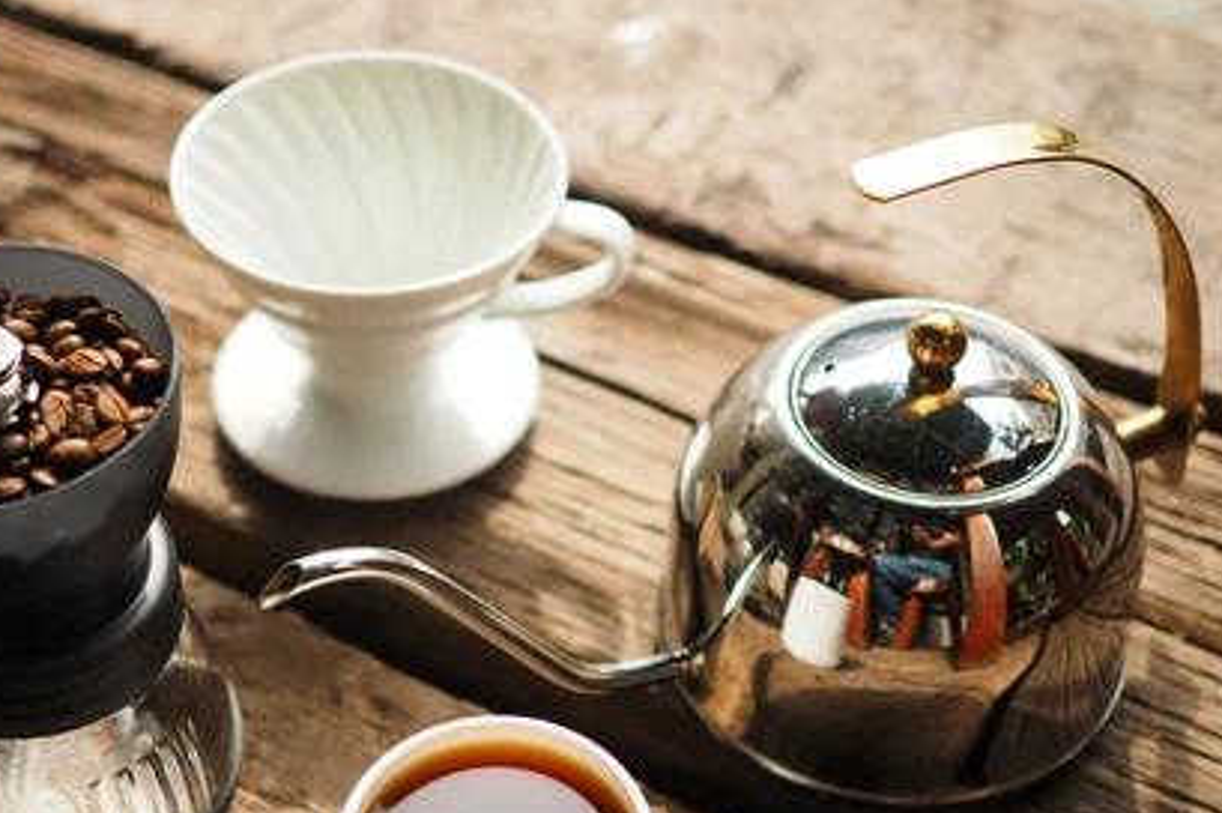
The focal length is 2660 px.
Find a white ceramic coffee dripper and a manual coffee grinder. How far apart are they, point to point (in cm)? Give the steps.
White ceramic coffee dripper: at (380, 267), depth: about 81.1 cm
Manual coffee grinder: at (22, 587), depth: about 59.6 cm
Gap in the image plane: about 11.9 cm
Depth gap = 81.1 - 59.6 = 21.5 cm
Straight-line distance = sqrt(gap in the image plane^2 + depth gap^2) = sqrt(11.9^2 + 21.5^2) = 24.6 cm
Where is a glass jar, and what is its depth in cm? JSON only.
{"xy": [70, 793], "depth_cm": 68.6}
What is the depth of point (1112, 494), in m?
0.67
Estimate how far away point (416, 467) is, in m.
0.78
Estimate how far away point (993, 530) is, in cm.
65.3
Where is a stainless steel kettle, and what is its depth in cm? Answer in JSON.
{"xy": [897, 536], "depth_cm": 65.5}
